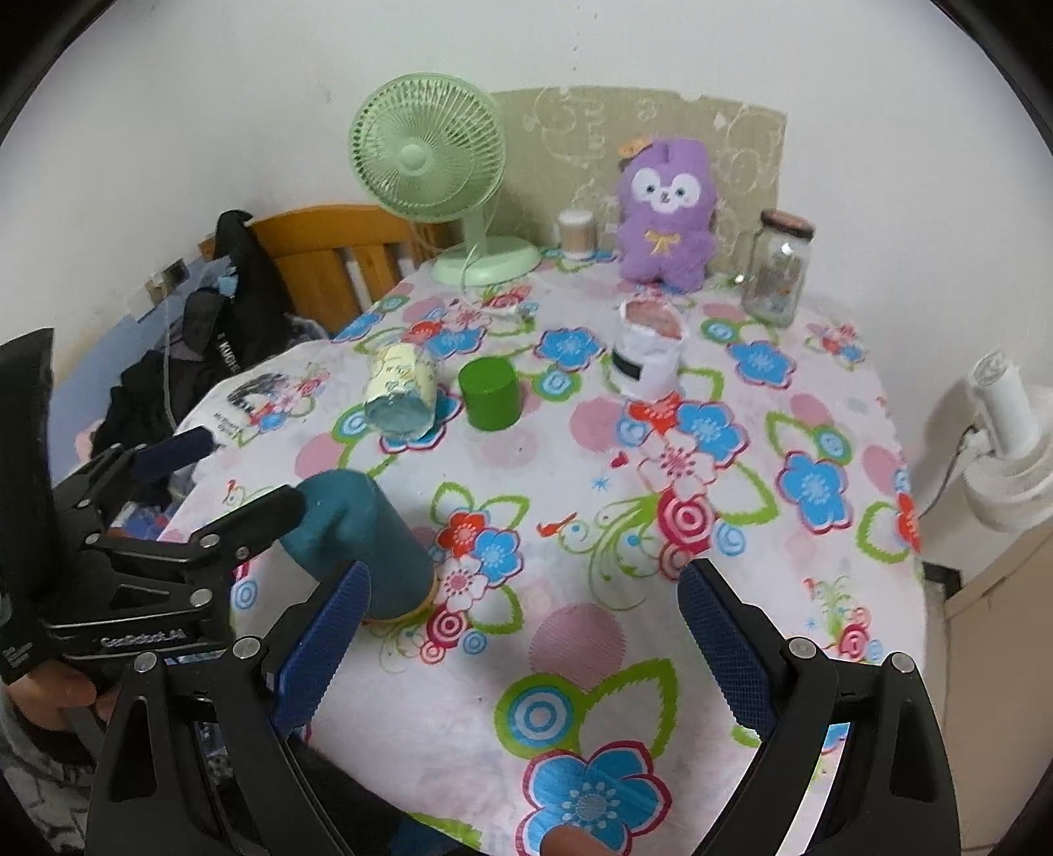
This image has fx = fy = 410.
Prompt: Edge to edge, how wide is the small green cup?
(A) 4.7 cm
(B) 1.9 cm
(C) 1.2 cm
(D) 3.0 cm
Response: A

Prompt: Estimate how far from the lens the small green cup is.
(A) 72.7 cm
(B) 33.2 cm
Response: B

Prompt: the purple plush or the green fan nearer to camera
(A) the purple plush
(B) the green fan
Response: B

